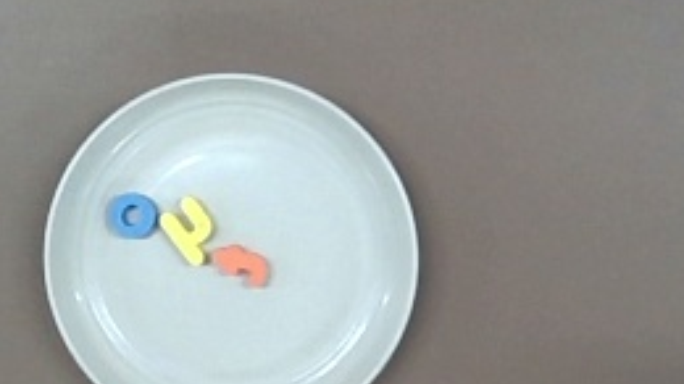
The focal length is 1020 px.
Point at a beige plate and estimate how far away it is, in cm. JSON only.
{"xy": [343, 366], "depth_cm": 56.3}
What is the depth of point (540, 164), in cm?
56.3
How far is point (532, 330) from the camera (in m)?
0.57
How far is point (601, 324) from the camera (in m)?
0.57
